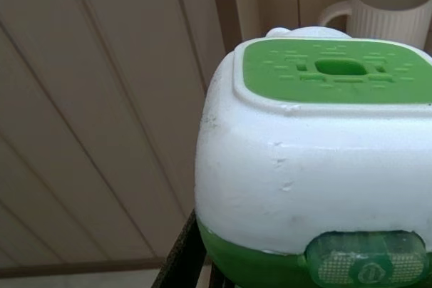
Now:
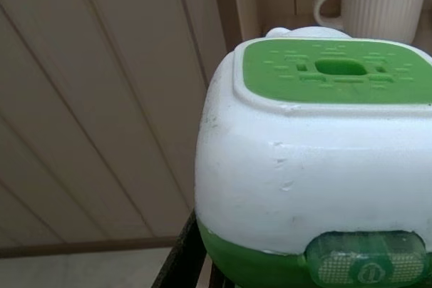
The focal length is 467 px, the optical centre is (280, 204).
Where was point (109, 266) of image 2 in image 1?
[109, 287]
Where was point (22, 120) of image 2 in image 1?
[23, 140]
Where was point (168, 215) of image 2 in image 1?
[167, 235]
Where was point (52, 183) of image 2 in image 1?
[52, 203]
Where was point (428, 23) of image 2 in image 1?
out of view
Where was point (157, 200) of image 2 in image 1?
[158, 220]
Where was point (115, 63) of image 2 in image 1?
[117, 82]
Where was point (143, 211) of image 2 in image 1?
[144, 231]
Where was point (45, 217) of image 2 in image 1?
[46, 237]
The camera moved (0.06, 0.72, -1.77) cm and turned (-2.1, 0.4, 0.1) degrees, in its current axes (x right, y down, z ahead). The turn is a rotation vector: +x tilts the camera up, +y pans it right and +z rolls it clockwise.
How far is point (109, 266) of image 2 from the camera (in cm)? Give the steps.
Same point in image 1: (109, 287)
Lens distortion: small
Without the rotation = (109, 287) rotated by (2.1, -0.4, -0.1) degrees = (106, 270)
Parallax in y = 270 - 266 = 4 px, too small to triangulate
Depth ≈ 132.1 cm
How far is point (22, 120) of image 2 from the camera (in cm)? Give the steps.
Same point in image 1: (23, 140)
Lens distortion: small
Without the rotation = (23, 140) rotated by (2.1, -0.4, -0.1) degrees = (17, 123)
Parallax in x = 17 - 22 = -5 px, too small to triangulate
Depth ≈ 88.4 cm
